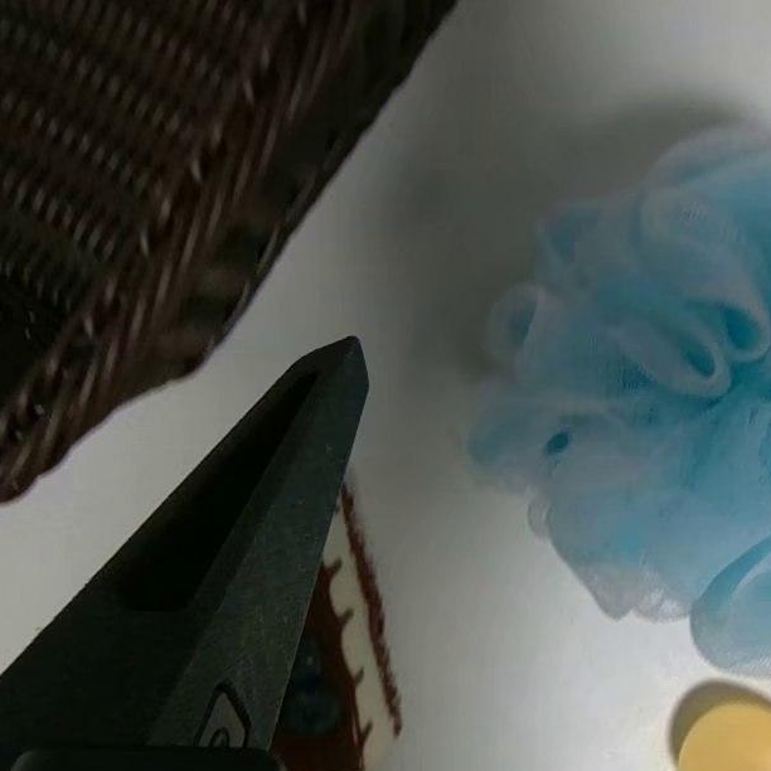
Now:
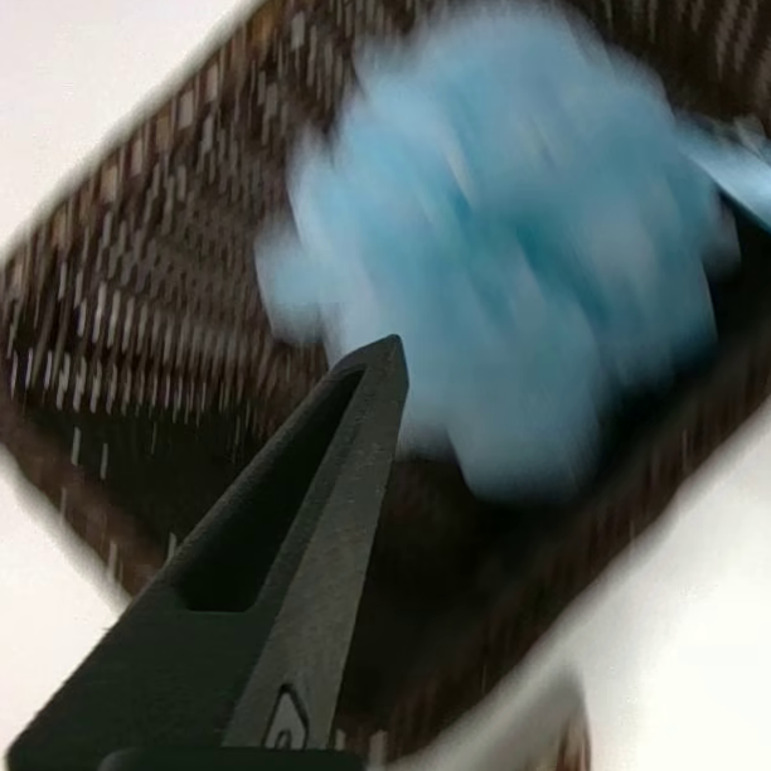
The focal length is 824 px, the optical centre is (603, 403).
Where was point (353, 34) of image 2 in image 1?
out of view
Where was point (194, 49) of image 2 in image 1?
out of view
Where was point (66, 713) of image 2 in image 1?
on the gripper
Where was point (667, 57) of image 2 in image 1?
out of view
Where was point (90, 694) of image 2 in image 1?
on the gripper
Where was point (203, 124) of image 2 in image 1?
out of view
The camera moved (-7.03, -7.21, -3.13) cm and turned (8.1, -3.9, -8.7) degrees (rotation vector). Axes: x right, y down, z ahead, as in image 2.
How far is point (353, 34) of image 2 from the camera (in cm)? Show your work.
Same point in image 1: out of view, so can't triangulate
Estimated depth ≈ 31.5 cm
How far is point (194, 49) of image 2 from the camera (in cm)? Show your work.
Same point in image 1: out of view, so can't triangulate
Estimated depth ≈ 38.8 cm
